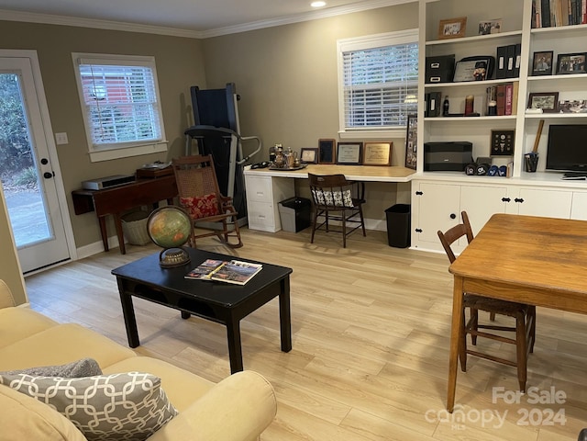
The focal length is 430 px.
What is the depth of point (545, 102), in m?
3.676
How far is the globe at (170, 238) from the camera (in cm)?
259.4
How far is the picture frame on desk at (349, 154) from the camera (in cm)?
494.5
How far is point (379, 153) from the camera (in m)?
4.750
